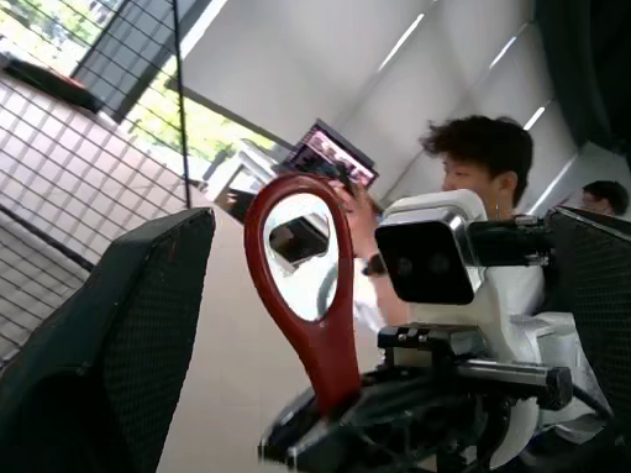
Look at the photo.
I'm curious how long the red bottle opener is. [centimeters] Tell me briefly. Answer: close to 6.9 centimeters
